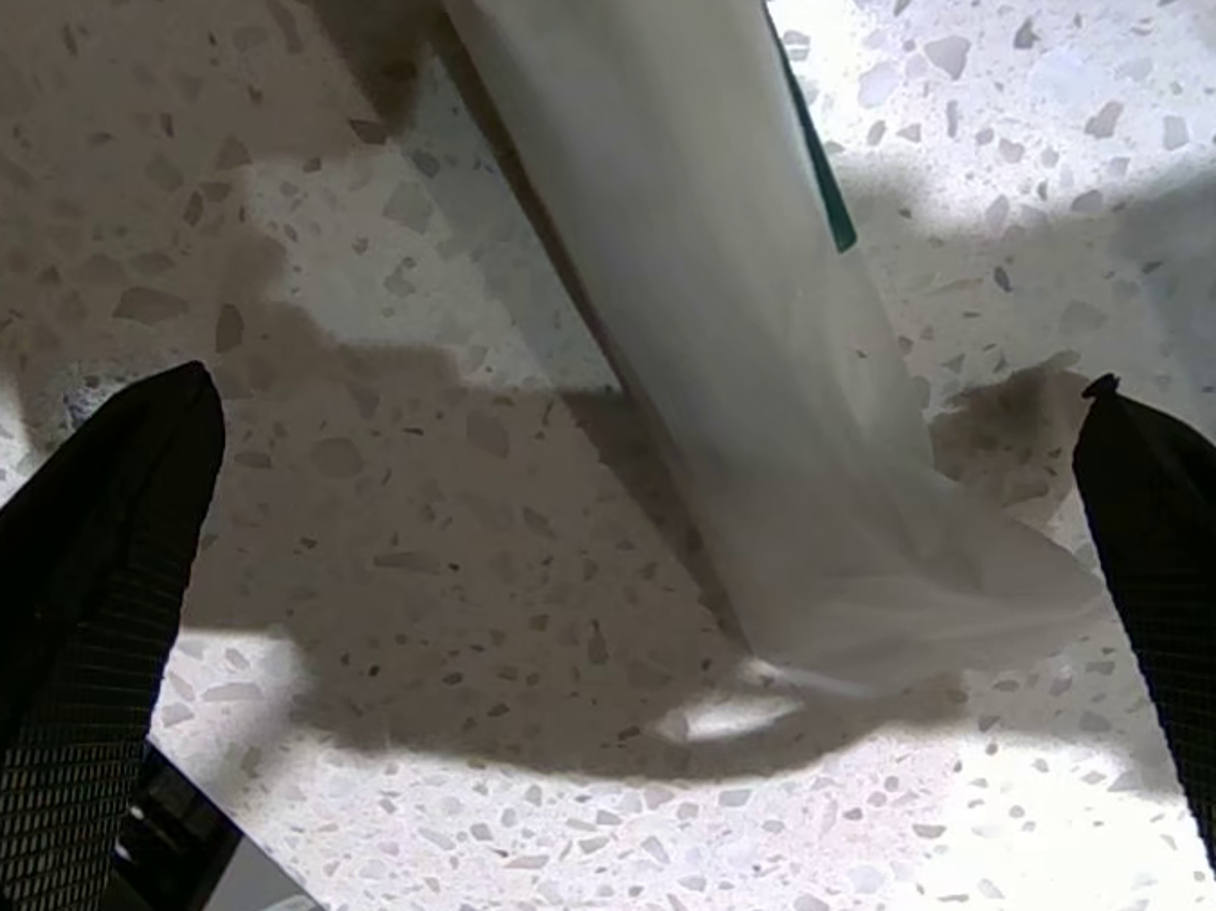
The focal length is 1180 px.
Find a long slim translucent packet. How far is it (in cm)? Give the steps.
Location: (698, 281)
Endpoints: (585, 294), (830, 167)
Size in the image = sqrt((830 - 585)^2 + (294 - 167)^2) = 276 px
True size ≈ 2.7 cm
Depth = focal length * true size / size in the image = 1180 * 2.7 / 276 = 11.5 cm
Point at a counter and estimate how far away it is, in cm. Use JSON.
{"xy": [408, 895], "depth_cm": 17.3}
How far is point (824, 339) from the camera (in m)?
0.121
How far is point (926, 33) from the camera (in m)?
0.115
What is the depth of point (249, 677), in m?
0.154
